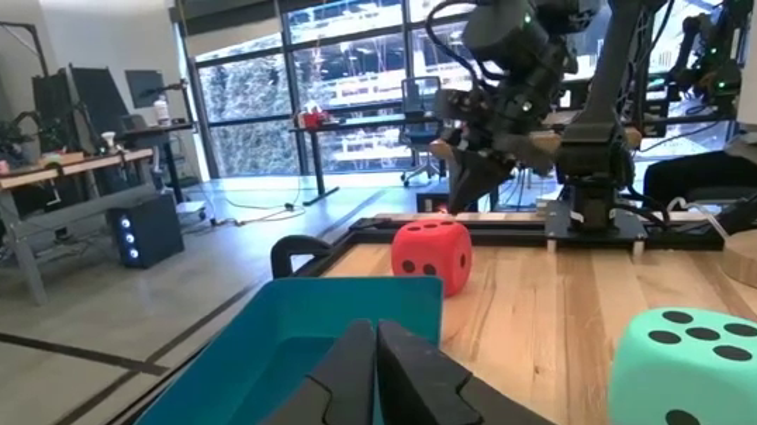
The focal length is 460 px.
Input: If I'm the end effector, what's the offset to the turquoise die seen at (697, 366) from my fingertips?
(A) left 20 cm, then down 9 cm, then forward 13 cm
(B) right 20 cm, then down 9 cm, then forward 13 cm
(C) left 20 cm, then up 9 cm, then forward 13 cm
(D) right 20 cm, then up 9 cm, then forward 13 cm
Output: (B)
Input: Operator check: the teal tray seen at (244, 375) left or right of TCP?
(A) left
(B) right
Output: (A)
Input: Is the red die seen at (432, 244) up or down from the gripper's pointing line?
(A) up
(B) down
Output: (B)
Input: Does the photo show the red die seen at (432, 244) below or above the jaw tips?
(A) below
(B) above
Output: (B)
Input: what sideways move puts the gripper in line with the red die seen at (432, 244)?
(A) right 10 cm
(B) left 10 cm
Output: (A)
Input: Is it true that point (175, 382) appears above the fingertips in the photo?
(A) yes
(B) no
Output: (B)
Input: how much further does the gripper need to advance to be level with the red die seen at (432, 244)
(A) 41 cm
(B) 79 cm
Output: (A)
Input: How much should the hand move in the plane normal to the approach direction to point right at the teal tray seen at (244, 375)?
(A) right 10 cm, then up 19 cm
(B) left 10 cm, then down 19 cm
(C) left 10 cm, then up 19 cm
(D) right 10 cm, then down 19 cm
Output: (B)
